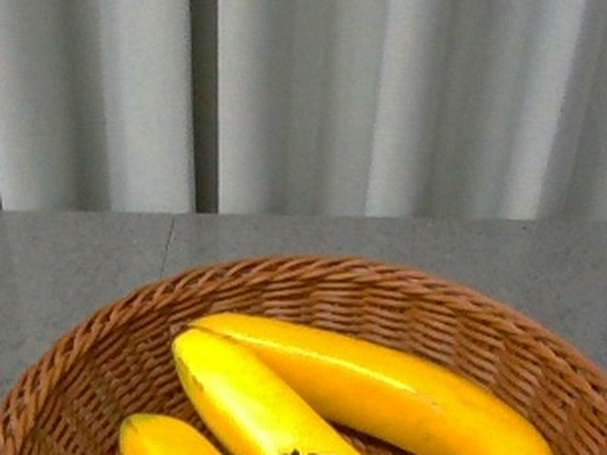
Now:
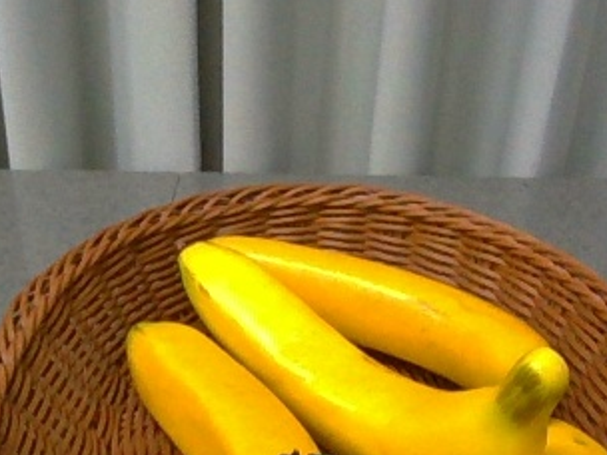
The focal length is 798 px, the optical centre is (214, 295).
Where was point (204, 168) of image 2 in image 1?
[199, 209]
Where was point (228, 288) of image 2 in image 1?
[223, 381]
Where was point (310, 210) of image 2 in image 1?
[306, 283]
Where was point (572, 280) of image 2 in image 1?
[573, 374]
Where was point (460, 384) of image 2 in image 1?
out of view
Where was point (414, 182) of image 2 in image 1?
[412, 225]
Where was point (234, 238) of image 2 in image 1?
[229, 316]
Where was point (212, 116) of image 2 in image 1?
[207, 155]
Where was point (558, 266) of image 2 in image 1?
[559, 357]
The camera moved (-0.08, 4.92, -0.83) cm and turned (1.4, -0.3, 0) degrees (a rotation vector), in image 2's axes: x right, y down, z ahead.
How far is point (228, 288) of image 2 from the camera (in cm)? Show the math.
In image 1: (223, 381)
Lens distortion: small
Corrected for the turn = (223, 381) rotated by (-1.4, 0.3, 0) degrees = (227, 401)
Shift in y = 401 - 288 = 113 px
Pixels from centre = 401 - 295 = 106 px
Depth = (focal length * move down - pixels from centre * move ahead) / shift = (798 * 4.92 - 106 * (-0.83)) / 113 = (3926.16 - (-87.98)) / 113 = 4014.14 / 113 = 35.5 cm
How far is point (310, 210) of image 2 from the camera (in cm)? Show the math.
In image 1: (306, 283)
Lens distortion: small
Corrected for the turn = (306, 283) rotated by (-1.4, 0.3, 0) degrees = (310, 302)
Shift in y = 302 - 210 = 92 px
Pixels from centre = 302 - 295 = 7 px
Depth = (focal length * move down - pixels from centre * move ahead) / shift = (798 * 4.92 - 7 * (-0.83)) / 92 = (3926.16 - (-5.81)) / 92 = 3931.97 / 92 = 42.7 cm
